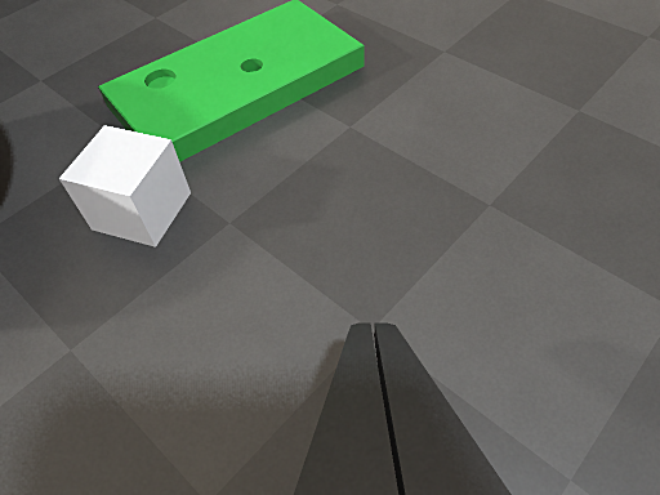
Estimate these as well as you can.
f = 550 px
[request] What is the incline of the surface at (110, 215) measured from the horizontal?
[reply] ~90 degrees
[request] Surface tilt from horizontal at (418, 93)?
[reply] ~0 degrees
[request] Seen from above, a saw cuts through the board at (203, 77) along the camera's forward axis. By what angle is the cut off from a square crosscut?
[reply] ~37 degrees
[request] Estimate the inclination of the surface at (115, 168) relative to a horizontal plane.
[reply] ~0 degrees
